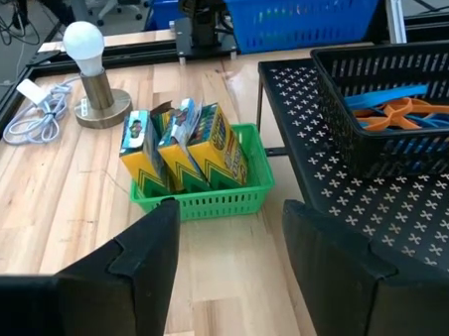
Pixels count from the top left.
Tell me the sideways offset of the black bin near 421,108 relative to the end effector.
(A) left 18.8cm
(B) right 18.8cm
B
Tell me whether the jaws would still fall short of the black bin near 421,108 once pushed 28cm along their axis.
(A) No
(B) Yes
A
